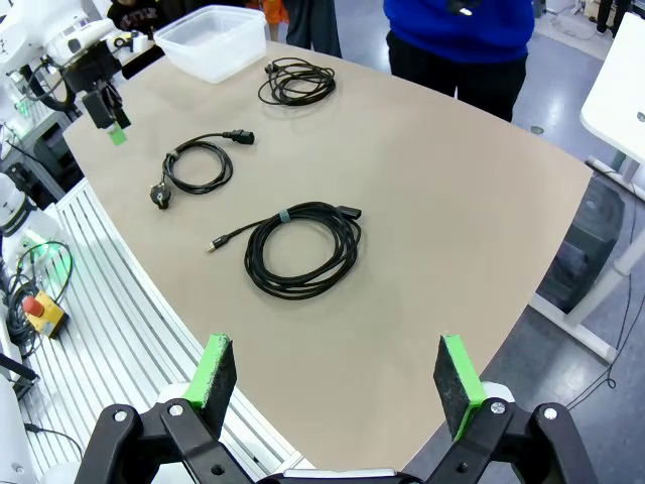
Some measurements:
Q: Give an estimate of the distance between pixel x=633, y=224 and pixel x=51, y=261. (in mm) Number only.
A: 2355
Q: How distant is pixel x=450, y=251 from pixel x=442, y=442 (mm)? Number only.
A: 918
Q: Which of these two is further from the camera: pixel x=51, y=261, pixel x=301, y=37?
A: pixel x=301, y=37
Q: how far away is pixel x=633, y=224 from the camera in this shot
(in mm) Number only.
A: 1355
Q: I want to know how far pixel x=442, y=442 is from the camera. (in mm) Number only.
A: 1061
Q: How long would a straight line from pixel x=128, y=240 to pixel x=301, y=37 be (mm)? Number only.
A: 1759
